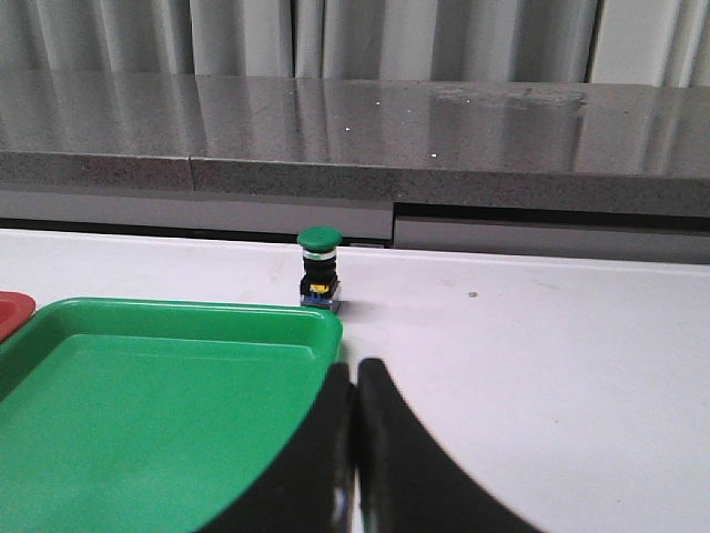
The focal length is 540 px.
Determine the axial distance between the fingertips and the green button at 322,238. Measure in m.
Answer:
0.333 meters
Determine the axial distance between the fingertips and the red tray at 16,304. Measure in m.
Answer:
0.304 meters
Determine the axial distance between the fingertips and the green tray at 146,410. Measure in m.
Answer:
0.218 meters
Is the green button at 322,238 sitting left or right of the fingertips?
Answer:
left
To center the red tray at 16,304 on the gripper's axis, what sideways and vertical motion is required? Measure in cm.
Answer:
27.2 centimeters left / 12.1 centimeters down
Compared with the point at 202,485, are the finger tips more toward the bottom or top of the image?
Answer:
top
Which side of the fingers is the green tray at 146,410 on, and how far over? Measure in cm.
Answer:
14.3 centimeters left
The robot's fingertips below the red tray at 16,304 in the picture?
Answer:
yes
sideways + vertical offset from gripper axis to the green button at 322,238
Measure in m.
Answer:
0.027 meters left / 0.076 meters down
